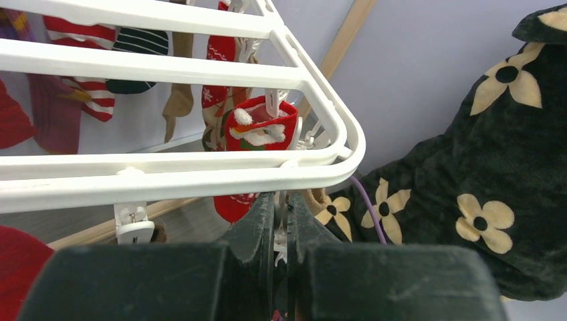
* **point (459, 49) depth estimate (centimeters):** 61.2
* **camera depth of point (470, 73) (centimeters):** 61.0
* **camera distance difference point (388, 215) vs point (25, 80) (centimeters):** 22.9
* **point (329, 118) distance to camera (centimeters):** 18.7
